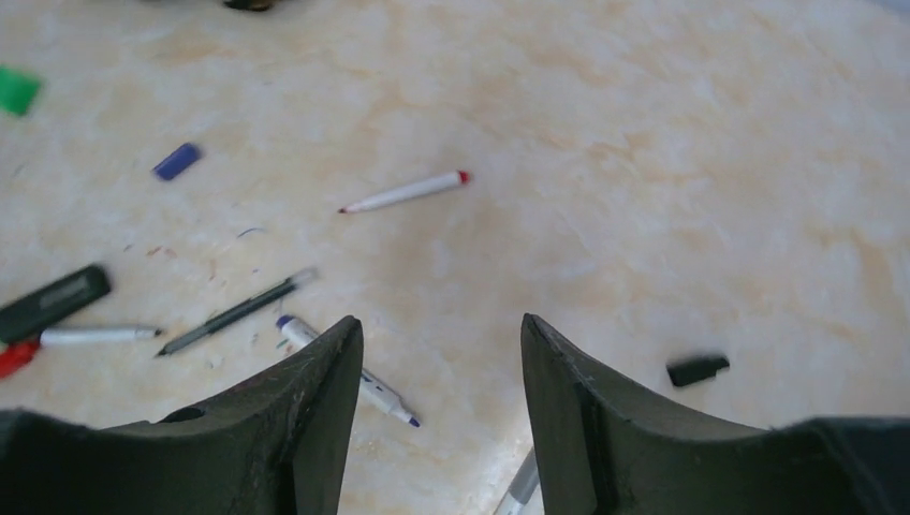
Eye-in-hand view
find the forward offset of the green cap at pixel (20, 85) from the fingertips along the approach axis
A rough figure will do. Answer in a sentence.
The approach-axis offset between the TCP and the green cap at pixel (20, 85) is 9 in.
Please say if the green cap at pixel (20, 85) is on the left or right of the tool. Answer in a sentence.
To grasp the green cap at pixel (20, 85), the jaws have to slide left.
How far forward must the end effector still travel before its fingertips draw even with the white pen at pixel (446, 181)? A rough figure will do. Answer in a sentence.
The along-axis distance from the fingertips to the white pen at pixel (446, 181) works out to 6 in.
